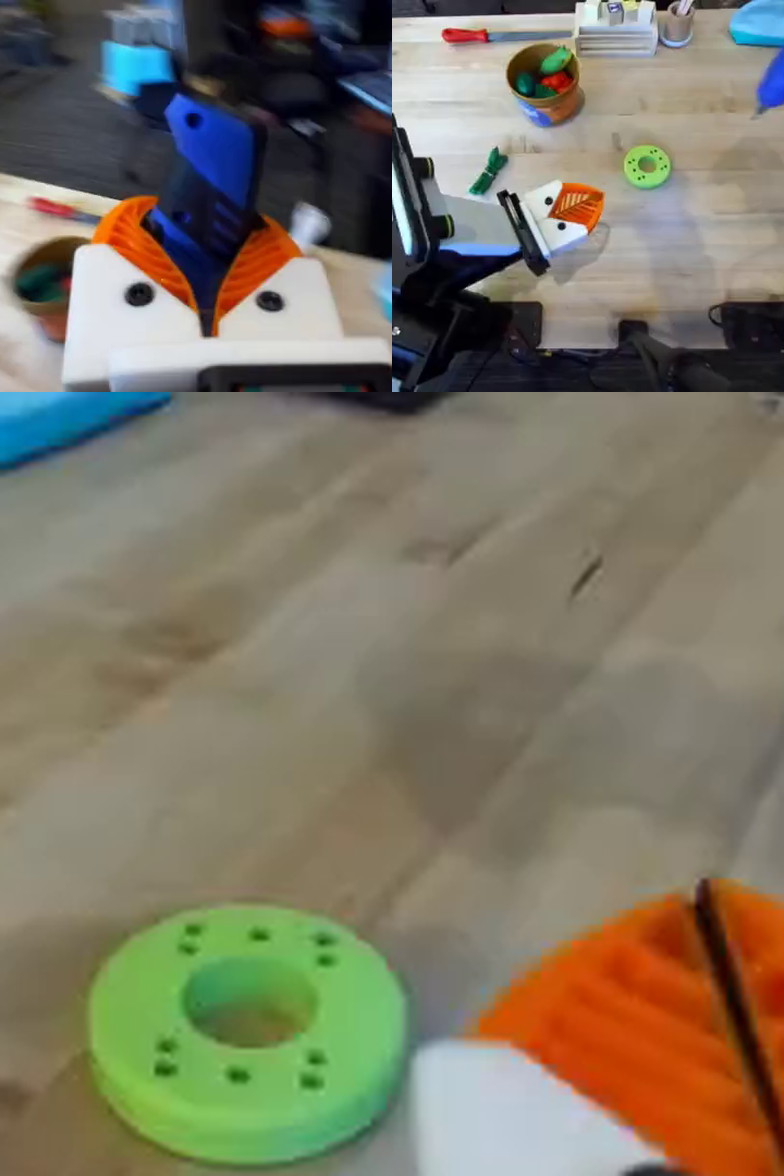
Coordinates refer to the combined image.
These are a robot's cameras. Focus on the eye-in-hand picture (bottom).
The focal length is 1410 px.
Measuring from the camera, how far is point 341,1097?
14.15 inches

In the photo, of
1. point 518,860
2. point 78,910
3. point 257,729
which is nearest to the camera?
point 78,910

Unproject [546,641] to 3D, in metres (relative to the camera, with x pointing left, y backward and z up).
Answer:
(-0.067, -0.622, 0.062)

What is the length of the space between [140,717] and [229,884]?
106 millimetres

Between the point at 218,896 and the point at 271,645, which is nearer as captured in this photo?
the point at 218,896

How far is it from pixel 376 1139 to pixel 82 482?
17.66 inches

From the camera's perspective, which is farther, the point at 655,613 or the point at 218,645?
the point at 655,613

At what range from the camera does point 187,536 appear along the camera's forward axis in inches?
26.54

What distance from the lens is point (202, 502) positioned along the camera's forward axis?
71.0cm

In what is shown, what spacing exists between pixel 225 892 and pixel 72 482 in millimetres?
337

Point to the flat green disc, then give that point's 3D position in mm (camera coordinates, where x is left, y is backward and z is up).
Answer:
(245, 1035), at (42, -395, -72)

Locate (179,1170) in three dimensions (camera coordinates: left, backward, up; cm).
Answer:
(5.5, -35.7, -10.0)

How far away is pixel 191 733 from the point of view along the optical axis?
0.532m

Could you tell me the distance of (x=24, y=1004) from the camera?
0.402m

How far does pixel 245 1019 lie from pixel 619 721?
0.233m

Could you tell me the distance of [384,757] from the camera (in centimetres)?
53.1

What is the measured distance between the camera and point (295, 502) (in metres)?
0.720

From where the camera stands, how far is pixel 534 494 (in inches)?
29.87
